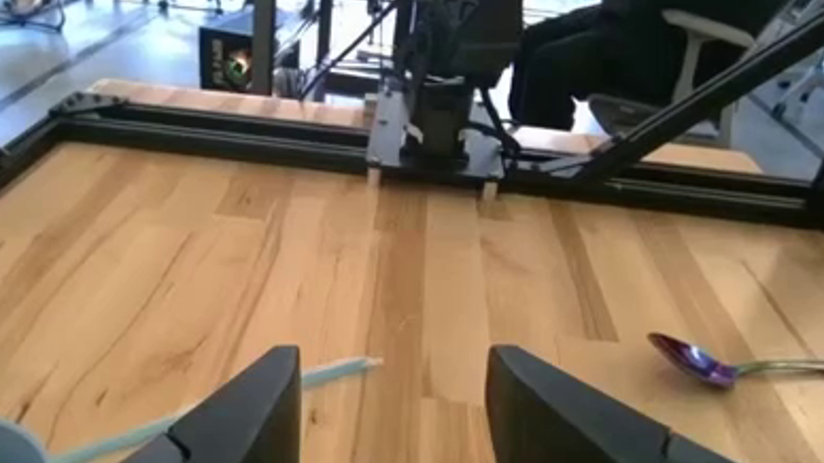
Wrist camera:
Query: If you kept only the pixel columns with index above width / 2, would the spoon at pixel (716, 372) still be visible?
[A] no
[B] yes
Result: [B]
Query: If a strip of tape covers one side edge of the picture far enough to hide the spoon at pixel (716, 372) but not the thin blue stick at pixel (347, 368), which edge is it on: right or left?
[A] right
[B] left
Result: [A]
